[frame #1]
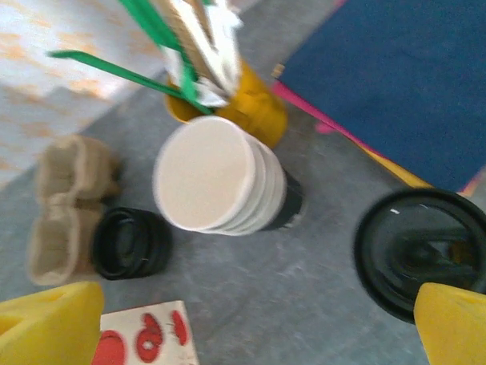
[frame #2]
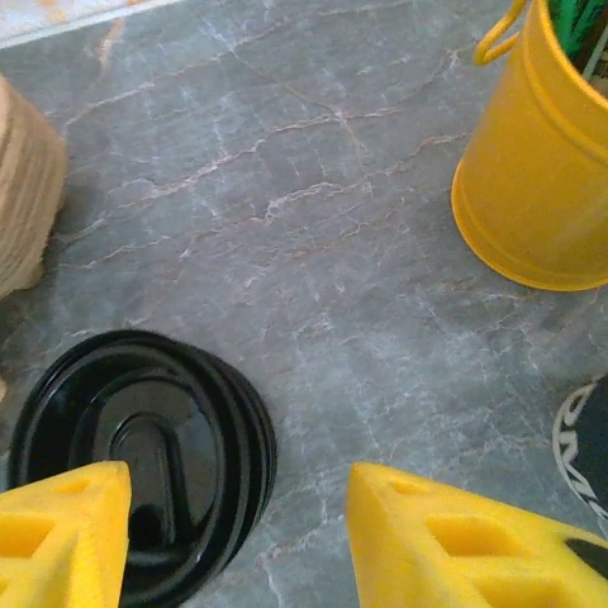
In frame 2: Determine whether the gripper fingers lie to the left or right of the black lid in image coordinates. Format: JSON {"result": "right"}
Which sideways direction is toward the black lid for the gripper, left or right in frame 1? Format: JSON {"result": "right"}
